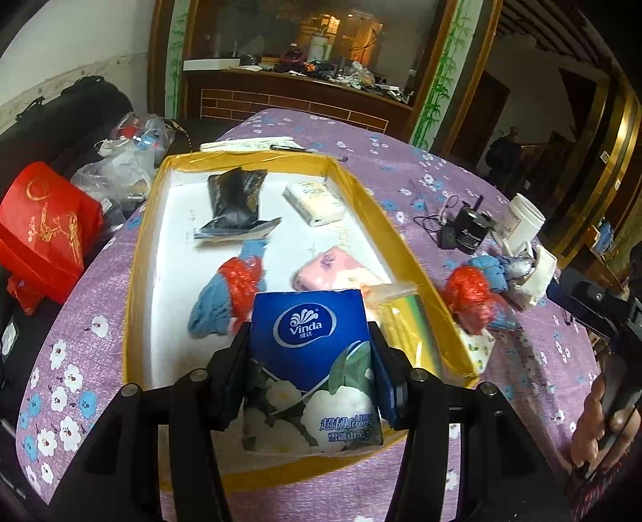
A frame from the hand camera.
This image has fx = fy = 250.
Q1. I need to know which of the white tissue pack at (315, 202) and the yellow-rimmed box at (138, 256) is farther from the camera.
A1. white tissue pack

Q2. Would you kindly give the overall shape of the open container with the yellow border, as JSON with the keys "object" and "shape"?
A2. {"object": "open container with yellow border", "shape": "rectangular"}

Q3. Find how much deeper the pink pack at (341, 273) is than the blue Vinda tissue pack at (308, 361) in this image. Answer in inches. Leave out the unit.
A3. 4.3

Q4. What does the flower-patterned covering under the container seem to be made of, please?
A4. Fabric

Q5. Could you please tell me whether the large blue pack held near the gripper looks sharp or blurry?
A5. Fairly sharp

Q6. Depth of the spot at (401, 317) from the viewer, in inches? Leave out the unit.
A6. 6.7

